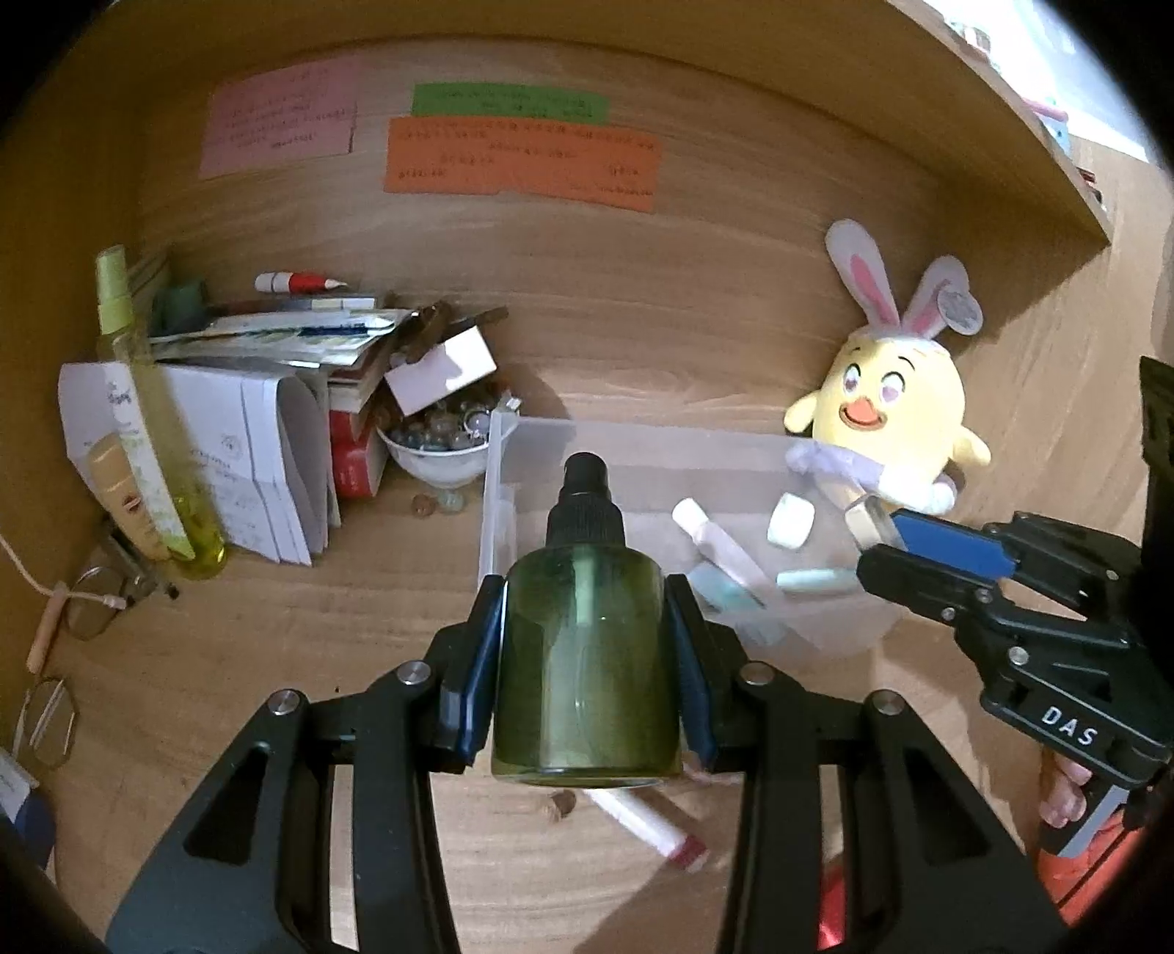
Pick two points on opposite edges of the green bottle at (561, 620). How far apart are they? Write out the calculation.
Physical size: about 3.5 cm
Opposite edges: (505, 620), (664, 620)
Size in pixels = 664 - 505 = 159 px
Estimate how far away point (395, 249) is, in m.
0.295
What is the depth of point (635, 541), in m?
0.323
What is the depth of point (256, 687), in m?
0.178
